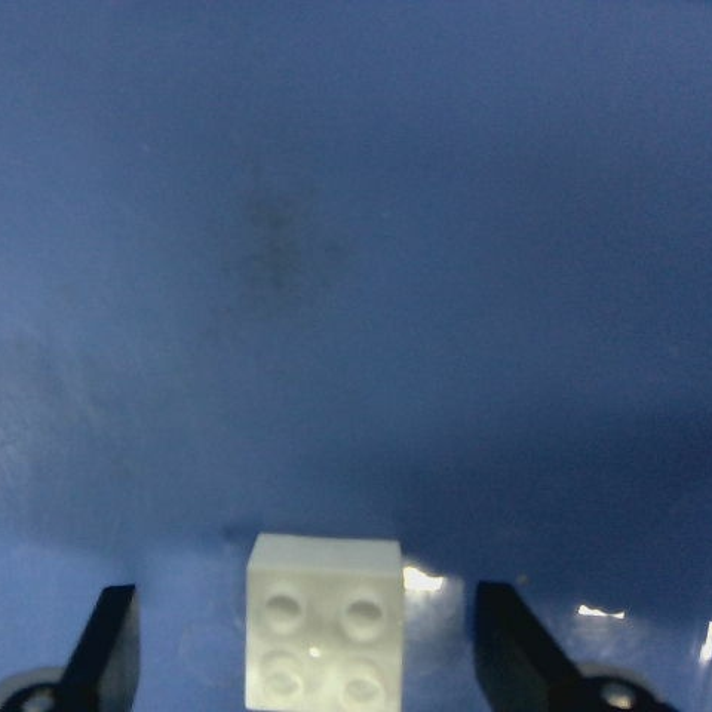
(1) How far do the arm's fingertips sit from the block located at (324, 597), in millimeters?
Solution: 10
